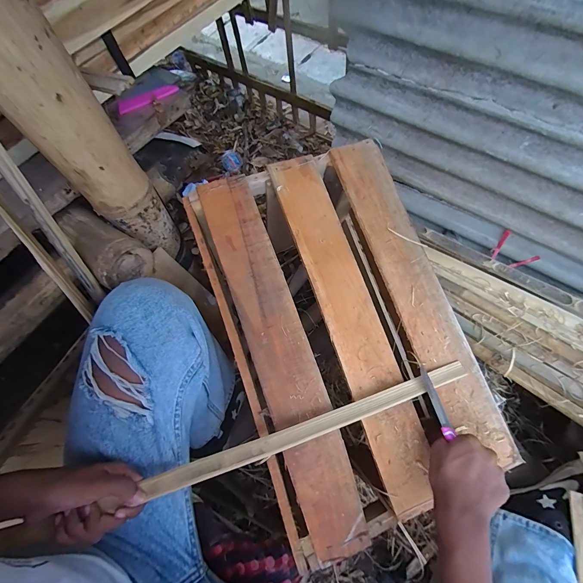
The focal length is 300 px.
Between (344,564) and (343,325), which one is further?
(344,564)

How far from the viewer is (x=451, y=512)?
347 mm

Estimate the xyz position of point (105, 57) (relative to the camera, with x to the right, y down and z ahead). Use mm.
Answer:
(-291, -368, 476)

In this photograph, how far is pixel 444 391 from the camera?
46.6cm

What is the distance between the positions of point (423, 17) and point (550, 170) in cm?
40.1

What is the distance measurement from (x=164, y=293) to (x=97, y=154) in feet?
0.57

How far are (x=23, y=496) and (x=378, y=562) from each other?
2.336 feet

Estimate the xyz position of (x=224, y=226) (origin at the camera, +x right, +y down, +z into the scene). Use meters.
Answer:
(-0.109, -0.105, 0.489)

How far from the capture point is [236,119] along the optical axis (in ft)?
4.10

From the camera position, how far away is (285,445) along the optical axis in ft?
1.29

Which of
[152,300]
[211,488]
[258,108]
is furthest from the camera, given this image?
[258,108]

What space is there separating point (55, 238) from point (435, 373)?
54.7 centimetres

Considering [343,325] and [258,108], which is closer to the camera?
[343,325]

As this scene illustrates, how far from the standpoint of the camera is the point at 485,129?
0.66 meters

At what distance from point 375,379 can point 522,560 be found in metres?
0.33

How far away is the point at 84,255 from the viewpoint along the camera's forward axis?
1.364 feet

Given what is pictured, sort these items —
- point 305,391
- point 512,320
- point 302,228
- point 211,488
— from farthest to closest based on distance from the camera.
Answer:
point 211,488 → point 512,320 → point 302,228 → point 305,391

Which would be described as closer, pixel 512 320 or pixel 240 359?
pixel 240 359

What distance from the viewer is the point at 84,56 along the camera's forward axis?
44.0 centimetres

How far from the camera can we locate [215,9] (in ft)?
1.95

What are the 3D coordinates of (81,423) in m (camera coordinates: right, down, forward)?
(-0.254, 0.159, 0.366)

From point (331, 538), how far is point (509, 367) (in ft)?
1.64

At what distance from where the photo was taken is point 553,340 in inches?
23.88
